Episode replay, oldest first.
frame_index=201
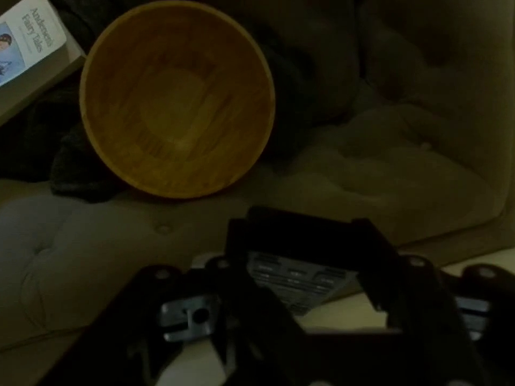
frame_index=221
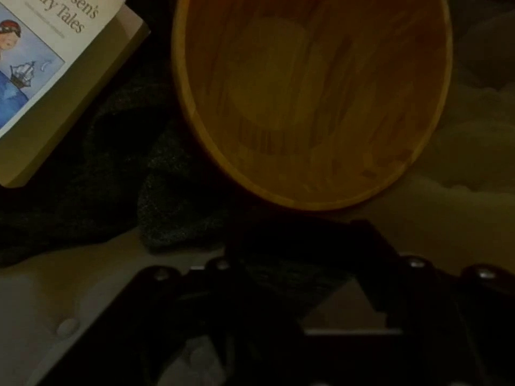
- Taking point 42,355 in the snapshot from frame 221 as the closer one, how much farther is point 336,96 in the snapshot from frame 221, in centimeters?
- about 16.7 cm
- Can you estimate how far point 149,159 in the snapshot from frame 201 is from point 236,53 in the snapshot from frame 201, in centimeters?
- about 21.6 cm
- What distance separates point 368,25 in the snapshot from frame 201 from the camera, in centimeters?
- about 86.0 cm
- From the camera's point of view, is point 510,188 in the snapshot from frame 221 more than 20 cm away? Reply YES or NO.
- YES
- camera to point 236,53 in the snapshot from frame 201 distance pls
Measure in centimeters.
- about 60.5 cm
